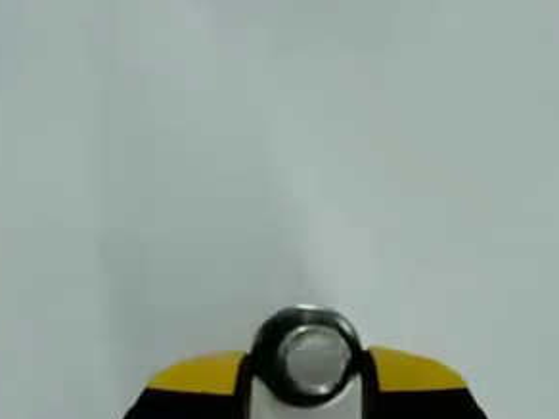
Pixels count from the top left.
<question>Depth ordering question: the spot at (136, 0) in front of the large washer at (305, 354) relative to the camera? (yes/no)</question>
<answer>No</answer>
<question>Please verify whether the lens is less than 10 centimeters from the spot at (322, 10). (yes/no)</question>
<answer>No</answer>
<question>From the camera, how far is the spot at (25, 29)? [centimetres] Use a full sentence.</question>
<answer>The camera sees the spot at (25, 29) at a depth of 23.8 centimeters.</answer>
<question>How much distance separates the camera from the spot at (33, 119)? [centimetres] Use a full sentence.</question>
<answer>In camera coordinates, the spot at (33, 119) has a depth of 20.7 centimeters.</answer>
